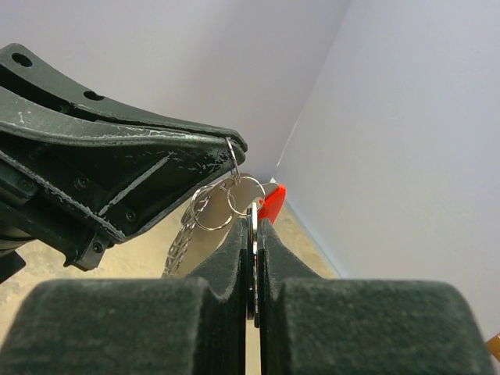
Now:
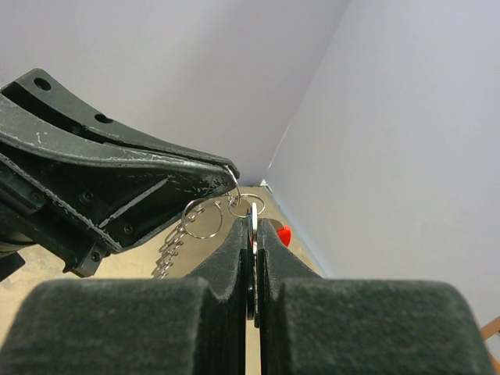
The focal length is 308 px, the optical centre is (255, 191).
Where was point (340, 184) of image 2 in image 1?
[351, 180]
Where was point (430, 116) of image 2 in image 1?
[444, 106]
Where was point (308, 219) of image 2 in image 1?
[319, 216]
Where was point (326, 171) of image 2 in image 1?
[336, 167]
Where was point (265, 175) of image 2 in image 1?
[274, 173]
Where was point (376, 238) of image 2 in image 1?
[390, 235]
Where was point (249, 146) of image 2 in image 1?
[257, 144]
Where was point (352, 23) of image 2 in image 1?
[359, 14]
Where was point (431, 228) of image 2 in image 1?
[448, 223]
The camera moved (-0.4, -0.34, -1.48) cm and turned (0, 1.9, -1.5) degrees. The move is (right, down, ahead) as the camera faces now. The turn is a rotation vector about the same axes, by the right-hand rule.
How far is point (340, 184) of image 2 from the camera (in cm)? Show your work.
In image 1: (351, 180)
Lens distortion: small
Without the rotation = (351, 180) rotated by (0, -1.9, 1.5) degrees = (340, 182)
Shift in y = 182 − 184 = -2 px, too small to triangulate
Depth by eye ≈ 76.5 cm
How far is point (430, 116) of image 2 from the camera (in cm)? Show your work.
In image 1: (444, 106)
Lens distortion: small
Without the rotation = (444, 106) rotated by (0, -1.9, 1.5) degrees = (432, 112)
Shift in y = 112 − 116 = -4 px, too small to triangulate
Depth by eye ≈ 58.2 cm
